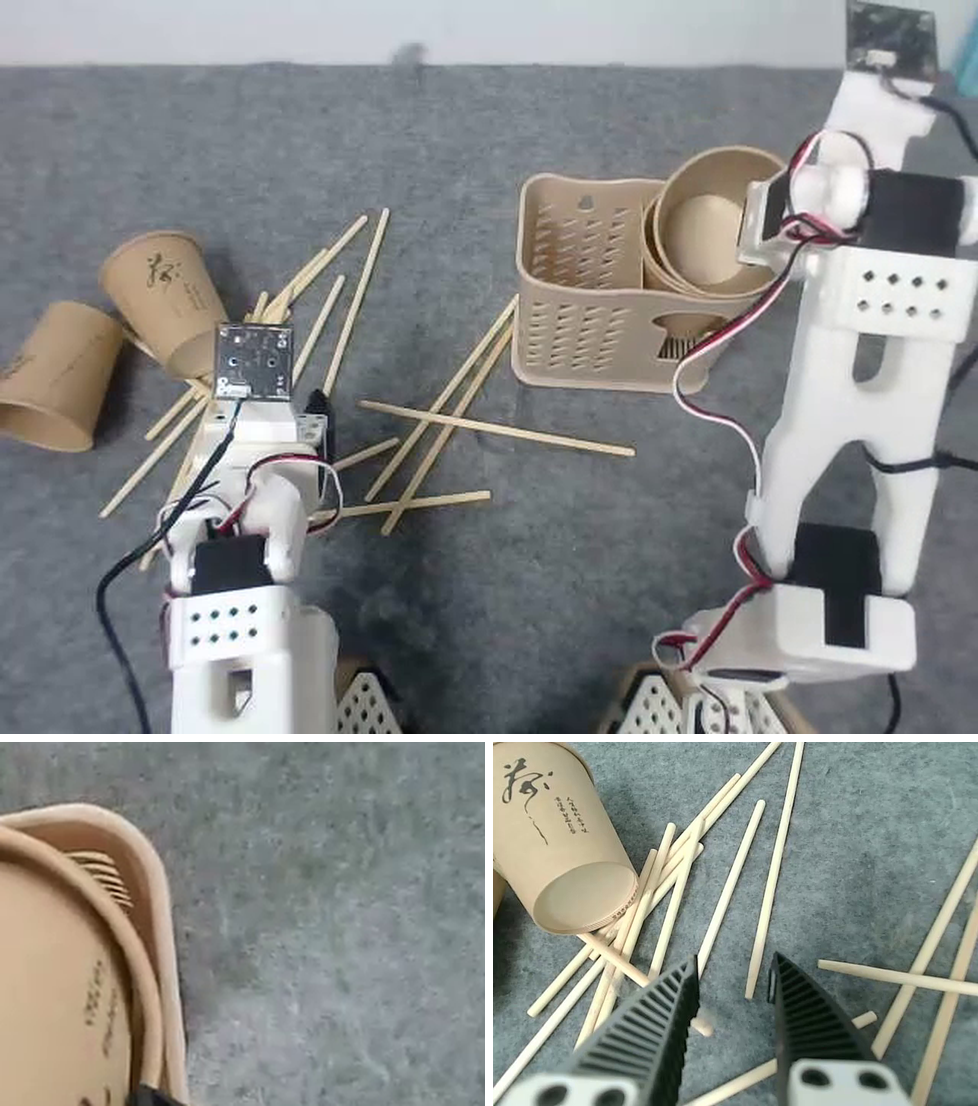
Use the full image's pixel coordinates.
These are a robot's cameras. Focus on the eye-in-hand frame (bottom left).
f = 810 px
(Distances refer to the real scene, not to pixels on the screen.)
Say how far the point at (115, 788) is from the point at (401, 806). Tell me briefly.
They're about 10.5 cm apart.
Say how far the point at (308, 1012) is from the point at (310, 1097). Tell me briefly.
They're about 3.1 cm apart.
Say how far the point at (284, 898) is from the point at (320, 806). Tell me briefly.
They're about 3.7 cm apart.
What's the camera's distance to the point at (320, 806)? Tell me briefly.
Estimated at 30.6 cm.
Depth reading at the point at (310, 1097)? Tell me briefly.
The camera is 29.4 cm from the point at (310, 1097).
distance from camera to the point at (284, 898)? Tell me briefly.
30.1 cm.
